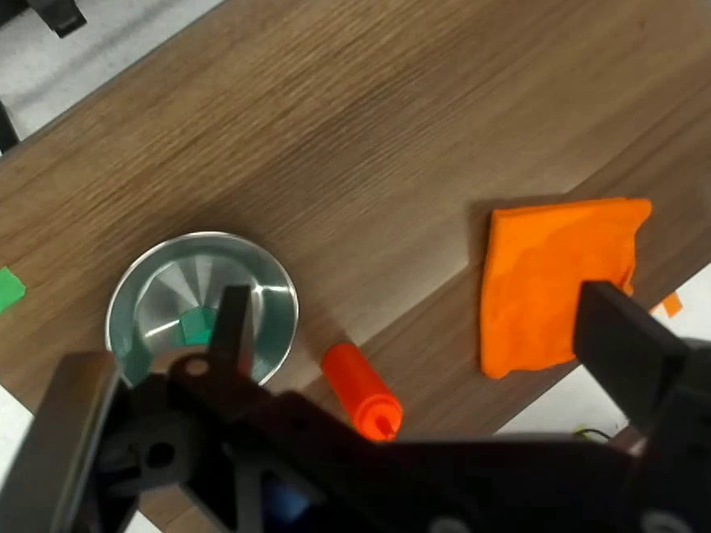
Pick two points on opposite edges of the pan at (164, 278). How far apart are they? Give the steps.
Physical size ≈ 13.2 cm
Edge pixels: (107, 309), (299, 307)
Size in the image = √((299 - 107)² + (309 - 307)²) = 192 px
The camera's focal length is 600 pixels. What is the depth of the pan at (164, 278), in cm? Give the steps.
Distance from the camera = focal length · physical size / size in the image = 600 · 13.2 / 192 = 41.2 cm
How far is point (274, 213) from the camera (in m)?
0.43
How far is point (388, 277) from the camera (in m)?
0.48
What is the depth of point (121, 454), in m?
0.10
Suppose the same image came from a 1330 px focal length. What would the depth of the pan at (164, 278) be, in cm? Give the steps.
Distance from the camera = focal length · physical size / size in the image = 1330 · 13.2 / 192 = 91.4 cm
